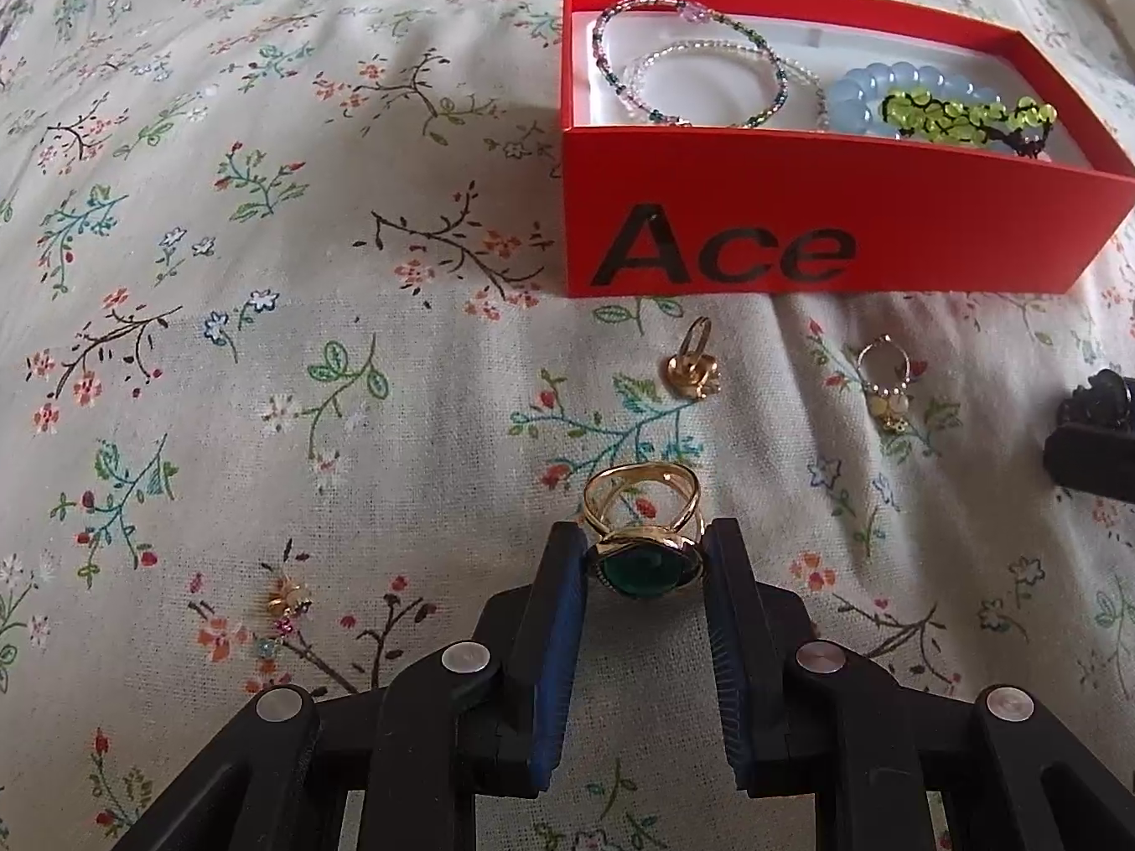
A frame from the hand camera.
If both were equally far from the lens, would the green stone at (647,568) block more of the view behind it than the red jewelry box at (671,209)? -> no
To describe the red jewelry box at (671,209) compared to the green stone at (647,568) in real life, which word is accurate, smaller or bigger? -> bigger
